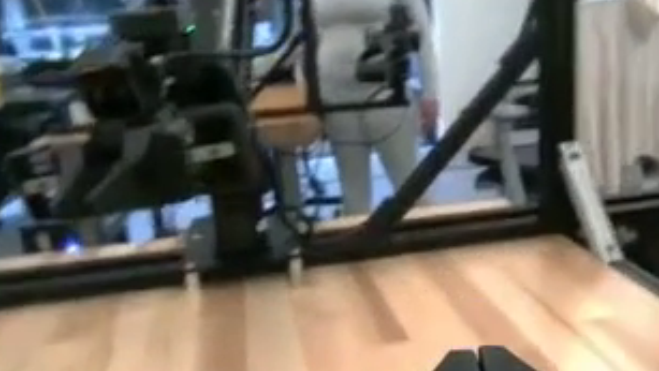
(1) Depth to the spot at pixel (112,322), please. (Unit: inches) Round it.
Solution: 25in
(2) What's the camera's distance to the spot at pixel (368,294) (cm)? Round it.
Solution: 66cm
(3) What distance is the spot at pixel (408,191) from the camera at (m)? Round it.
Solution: 0.77m
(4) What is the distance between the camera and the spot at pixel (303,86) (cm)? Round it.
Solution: 204cm
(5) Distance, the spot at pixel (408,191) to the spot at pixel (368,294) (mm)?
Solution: 159mm
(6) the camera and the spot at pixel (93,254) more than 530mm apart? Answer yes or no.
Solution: Yes
